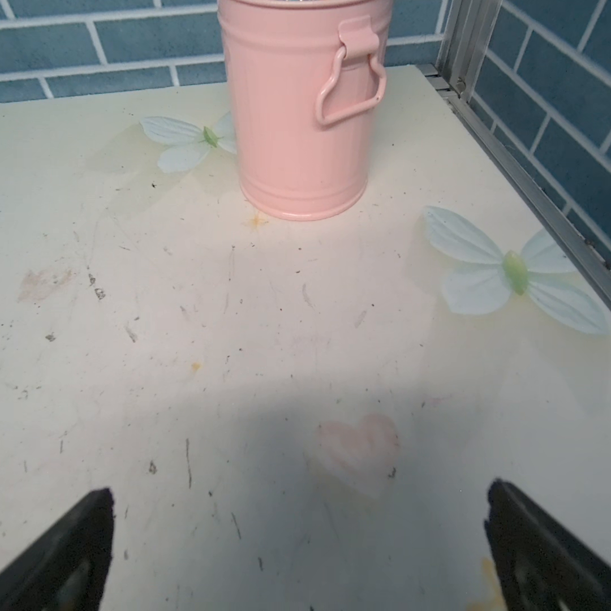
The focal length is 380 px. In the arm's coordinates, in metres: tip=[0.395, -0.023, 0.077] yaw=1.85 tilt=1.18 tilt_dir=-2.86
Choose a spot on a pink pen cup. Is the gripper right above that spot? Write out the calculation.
Pink pen cup: at (300, 96)
Where the gripper would land: (295, 550)
Gap right in the image ≈ 0.003 m
Gap up in the image ≈ 0.167 m
Image right, in the arm's axes = (cos(yaw), sin(yaw)) = (cos(1.85), sin(1.85)) = (-0.276, 0.961)
Image up, in the arm's axes = (-sin(yaw), cos(yaw)) = (-0.961, -0.276)
Move = gap right × image right + gap up × image up = 0.003 × (-0.276, 0.961) + 0.167 × (-0.961, -0.276) = (-0.161, -0.043) m
New position = tip + move = (0.395, -0.023) + (-0.161, -0.043) = (0.234, -0.066) m
Length of the move = √((-0.161)² + (-0.043)²) = 0.167 m
Lined up (within 0.02 m)? 0.167 ≥ 0.02, so no
